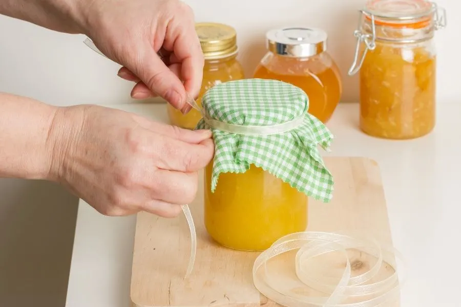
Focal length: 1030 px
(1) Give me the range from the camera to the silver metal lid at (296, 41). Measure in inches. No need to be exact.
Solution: About 38 inches from the camera.
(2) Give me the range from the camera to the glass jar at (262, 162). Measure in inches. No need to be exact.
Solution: About 31 inches from the camera.
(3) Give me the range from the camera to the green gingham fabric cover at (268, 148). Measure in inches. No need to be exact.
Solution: About 31 inches from the camera.
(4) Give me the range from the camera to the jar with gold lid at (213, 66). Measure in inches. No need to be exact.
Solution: About 39 inches from the camera.
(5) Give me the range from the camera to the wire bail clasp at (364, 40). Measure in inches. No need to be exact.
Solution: About 38 inches from the camera.
